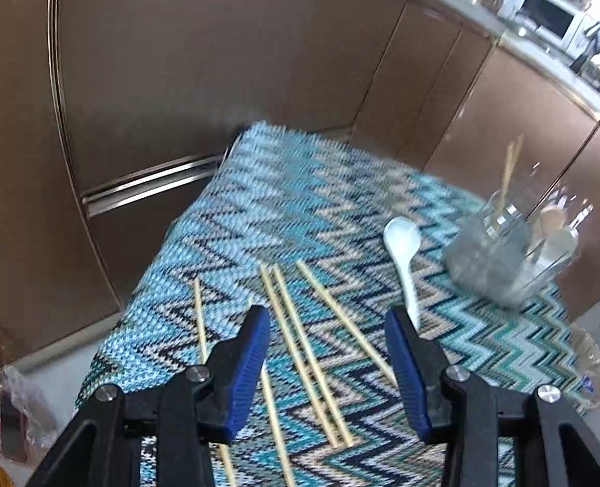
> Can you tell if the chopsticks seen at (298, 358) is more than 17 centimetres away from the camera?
Yes.
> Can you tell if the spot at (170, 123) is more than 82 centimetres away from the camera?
No.
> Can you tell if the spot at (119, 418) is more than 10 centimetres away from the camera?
No.
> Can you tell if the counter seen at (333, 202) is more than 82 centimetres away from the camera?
No.
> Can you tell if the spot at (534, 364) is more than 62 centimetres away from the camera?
No.
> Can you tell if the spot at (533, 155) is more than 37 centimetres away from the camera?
Yes.
